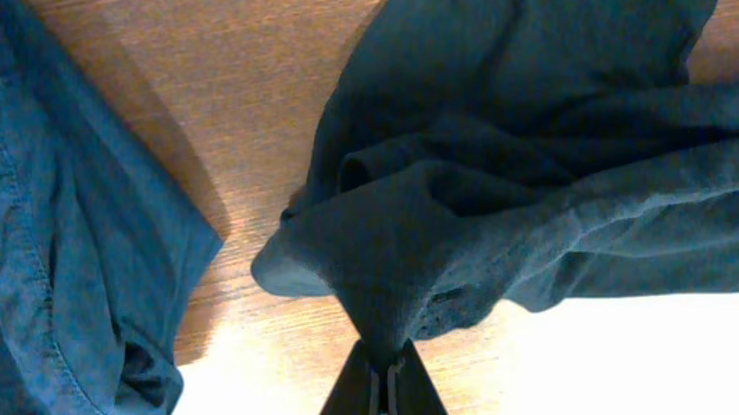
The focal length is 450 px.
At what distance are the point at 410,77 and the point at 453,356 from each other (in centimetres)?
16.2

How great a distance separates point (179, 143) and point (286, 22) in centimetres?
8.2

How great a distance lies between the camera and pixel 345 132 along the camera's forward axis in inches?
8.90

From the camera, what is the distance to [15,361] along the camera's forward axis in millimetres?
225

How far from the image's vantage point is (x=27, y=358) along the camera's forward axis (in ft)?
0.680

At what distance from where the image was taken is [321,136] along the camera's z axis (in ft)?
0.747

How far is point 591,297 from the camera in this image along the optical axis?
25.1 cm

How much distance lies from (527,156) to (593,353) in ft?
0.450

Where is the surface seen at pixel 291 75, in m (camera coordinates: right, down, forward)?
(-0.039, -0.067, 0.228)

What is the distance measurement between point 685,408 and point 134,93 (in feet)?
1.226

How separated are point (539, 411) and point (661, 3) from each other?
0.241 metres

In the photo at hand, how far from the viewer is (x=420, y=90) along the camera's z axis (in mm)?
225

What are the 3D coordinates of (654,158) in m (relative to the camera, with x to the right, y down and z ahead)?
(0.142, -0.024, 0.217)

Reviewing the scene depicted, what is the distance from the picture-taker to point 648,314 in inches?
10.36

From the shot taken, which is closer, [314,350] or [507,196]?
[507,196]

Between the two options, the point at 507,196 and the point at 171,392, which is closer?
the point at 507,196

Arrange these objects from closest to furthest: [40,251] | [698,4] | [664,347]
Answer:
[40,251] < [698,4] < [664,347]

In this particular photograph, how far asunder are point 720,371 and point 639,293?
8.9cm

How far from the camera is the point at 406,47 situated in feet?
0.726

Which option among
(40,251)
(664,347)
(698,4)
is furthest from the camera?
(664,347)

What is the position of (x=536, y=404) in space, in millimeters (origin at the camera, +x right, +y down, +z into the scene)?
(104, 122, 276)

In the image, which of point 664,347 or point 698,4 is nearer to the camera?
point 698,4

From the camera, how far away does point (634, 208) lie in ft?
0.687
